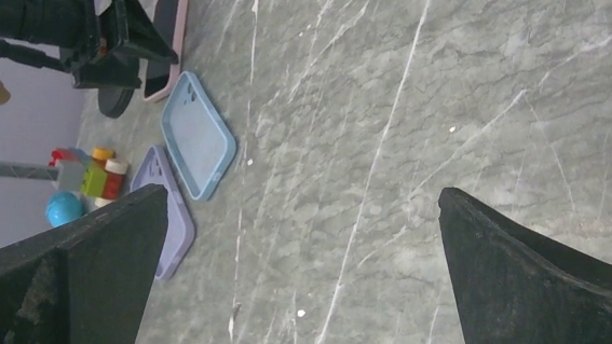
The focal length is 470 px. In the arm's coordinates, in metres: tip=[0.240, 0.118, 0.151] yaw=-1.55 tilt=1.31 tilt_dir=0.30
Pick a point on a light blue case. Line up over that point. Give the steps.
Light blue case: at (201, 143)
Where the gripper would land: (508, 231)
Error right in the image: about -0.311 m
Error up in the image: about 0.115 m
Image right, in the arm's axes = (cos(yaw), sin(yaw)) = (cos(-1.55), sin(-1.55)) = (0.021, -1.000)
Image up, in the arm's axes = (-sin(yaw), cos(yaw)) = (1.000, 0.021)
Move = error right * image right + error up * image up = -0.311 * (0.021, -1.000) + 0.115 * (1.000, 0.021) = (0.108, 0.313) m
Target = tip + move = (0.240, 0.118) + (0.108, 0.313) = (0.348, 0.431) m
Length of the move = sqrt(0.108^2 + 0.313^2) = 0.331 m
Lined up before moving (within 0.02 m)? 0.331 >= 0.02, so no
